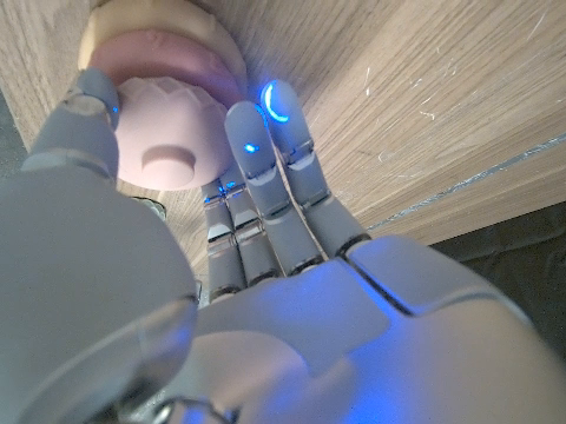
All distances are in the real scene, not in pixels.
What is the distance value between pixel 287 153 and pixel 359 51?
9.6 cm

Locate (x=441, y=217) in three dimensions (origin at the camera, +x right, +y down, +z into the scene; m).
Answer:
(0.266, 0.009, 0.477)

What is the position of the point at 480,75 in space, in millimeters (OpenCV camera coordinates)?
(138, -88, 203)

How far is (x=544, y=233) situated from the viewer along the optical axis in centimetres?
49.8

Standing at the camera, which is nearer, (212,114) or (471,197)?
(212,114)

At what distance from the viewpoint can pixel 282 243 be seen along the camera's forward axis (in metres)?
0.109

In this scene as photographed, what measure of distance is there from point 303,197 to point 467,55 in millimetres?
154

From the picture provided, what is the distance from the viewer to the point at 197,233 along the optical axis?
397mm

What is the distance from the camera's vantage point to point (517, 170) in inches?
13.79

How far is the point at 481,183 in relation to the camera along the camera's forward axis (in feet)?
1.220

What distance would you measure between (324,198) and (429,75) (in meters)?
0.138

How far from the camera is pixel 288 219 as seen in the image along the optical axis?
0.377ft

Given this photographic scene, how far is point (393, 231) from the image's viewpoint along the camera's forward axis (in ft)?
1.683

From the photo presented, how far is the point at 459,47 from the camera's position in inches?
7.00

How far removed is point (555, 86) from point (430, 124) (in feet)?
0.277

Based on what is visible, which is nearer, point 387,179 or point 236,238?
point 236,238

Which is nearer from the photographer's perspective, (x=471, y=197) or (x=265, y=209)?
(x=265, y=209)
